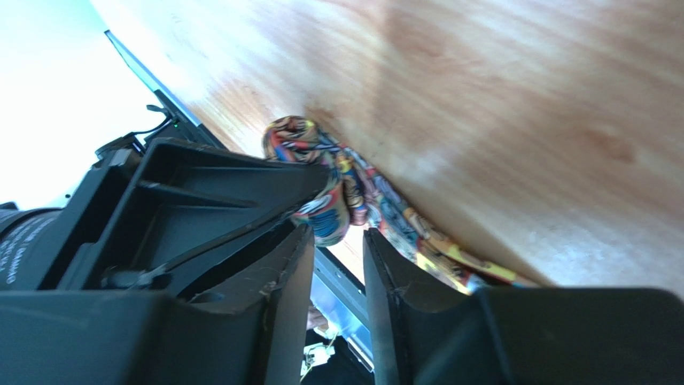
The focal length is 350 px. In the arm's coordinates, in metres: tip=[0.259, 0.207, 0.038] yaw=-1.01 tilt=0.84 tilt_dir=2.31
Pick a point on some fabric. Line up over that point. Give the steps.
Fabric: at (359, 199)
Spot straight below the gripper: (374, 198)
Error right in the picture: about -0.008 m
Error up in the picture: about -0.009 m
Picture right, in the arm's axes = (cos(yaw), sin(yaw)) = (cos(-1.01), sin(-1.01)) = (0.532, -0.847)
Picture up, in the arm's axes = (-sin(yaw), cos(yaw)) = (0.847, 0.532)
Move = error right * picture right + error up * picture up = -0.008 * (0.532, -0.847) + (-0.009) * (0.847, 0.532) = (-0.012, 0.002) m
New position = tip + move = (0.259, 0.207) + (-0.012, 0.002) = (0.247, 0.209) m
Length of the move = sqrt((-0.012)^2 + 0.002^2) = 0.012 m
Lined up to begin with (within 0.02 m)? 0.012 < 0.02, so yes
